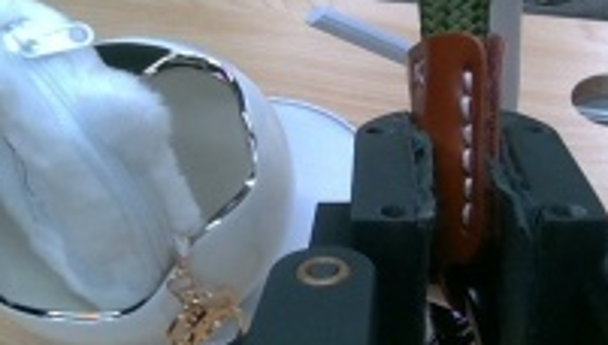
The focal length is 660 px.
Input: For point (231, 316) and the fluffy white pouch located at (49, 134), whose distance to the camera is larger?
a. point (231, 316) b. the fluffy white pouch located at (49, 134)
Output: a.
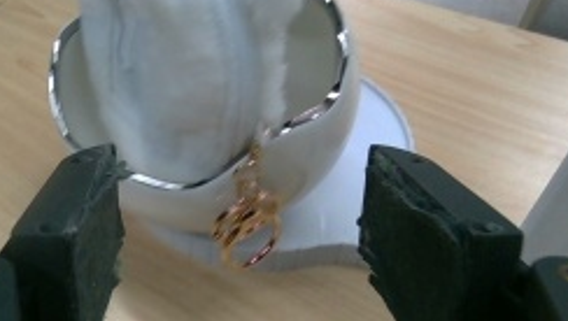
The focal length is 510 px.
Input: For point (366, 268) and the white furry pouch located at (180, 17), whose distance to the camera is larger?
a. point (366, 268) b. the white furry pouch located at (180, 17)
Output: a.
